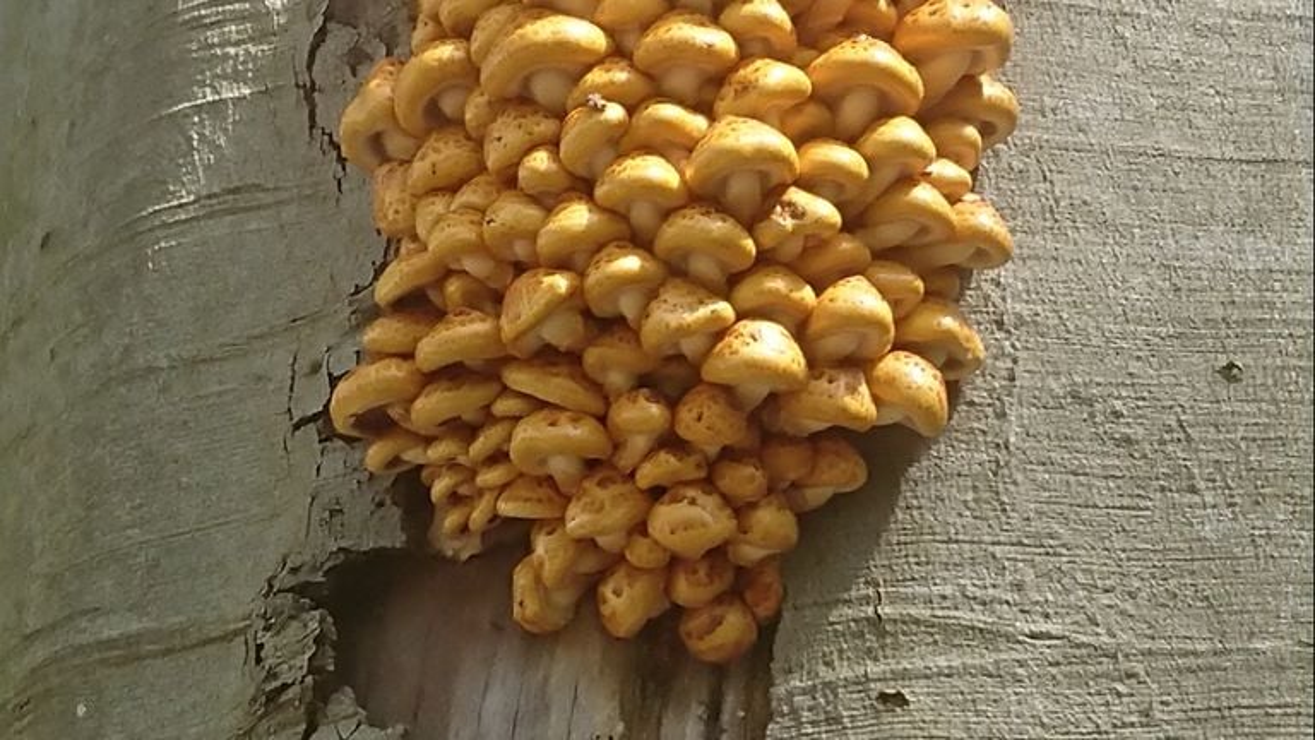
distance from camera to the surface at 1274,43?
35.9 inches.
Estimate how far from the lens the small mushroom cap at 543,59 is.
33.7 inches.
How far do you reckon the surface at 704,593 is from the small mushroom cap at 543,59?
7.6 inches.
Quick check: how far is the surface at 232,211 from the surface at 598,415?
8.1 inches.
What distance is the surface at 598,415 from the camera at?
33.7 inches.
